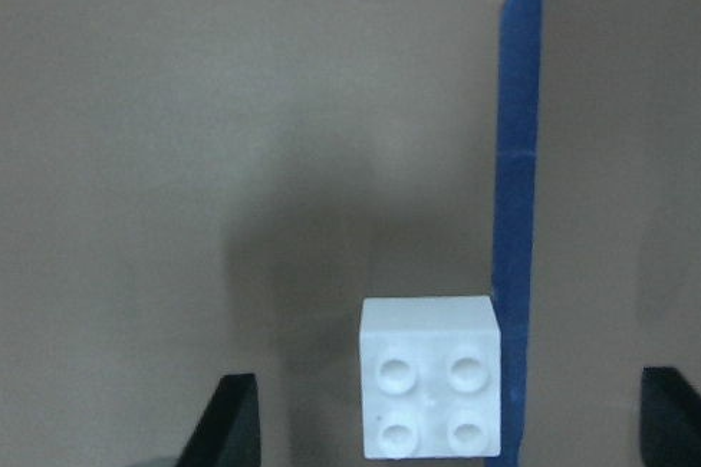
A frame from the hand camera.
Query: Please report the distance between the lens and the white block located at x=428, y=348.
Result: 150 mm
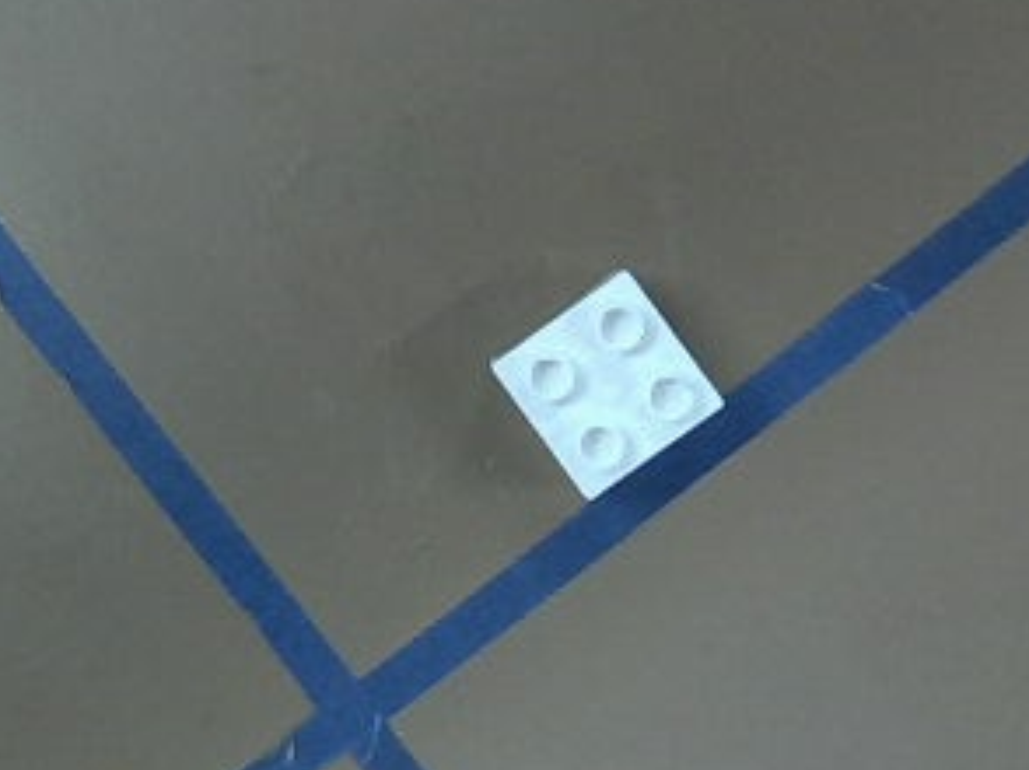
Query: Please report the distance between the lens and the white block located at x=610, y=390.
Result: 315 mm
